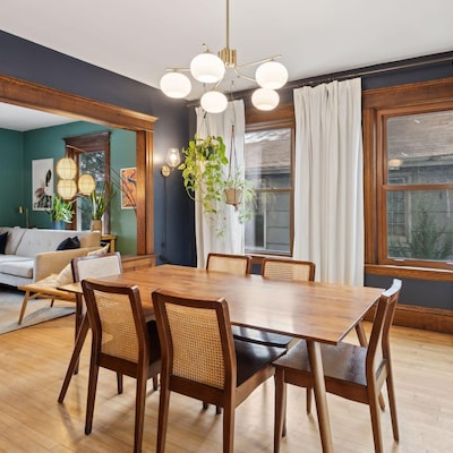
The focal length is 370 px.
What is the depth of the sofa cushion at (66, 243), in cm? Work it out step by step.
Edge pixels: (56, 247), (80, 244)
Real size: about 33.2 cm
Apparent size = sqrt((80 - 56)^2 + (247 - 244)^2) = 24 px
Depth = focal length * real size / apparent size = 370 * 33.2 / 24 = 511.8 cm
